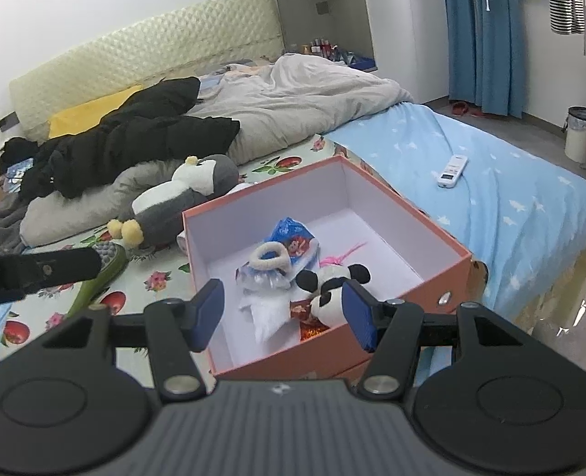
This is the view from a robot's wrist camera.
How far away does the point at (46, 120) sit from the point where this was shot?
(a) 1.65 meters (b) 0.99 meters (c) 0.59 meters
a
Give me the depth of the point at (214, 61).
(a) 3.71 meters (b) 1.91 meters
b
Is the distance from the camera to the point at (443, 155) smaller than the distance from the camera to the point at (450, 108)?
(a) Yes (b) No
a
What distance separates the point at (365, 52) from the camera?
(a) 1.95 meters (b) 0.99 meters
a
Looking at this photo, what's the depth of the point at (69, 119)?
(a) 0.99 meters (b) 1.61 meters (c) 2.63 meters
b
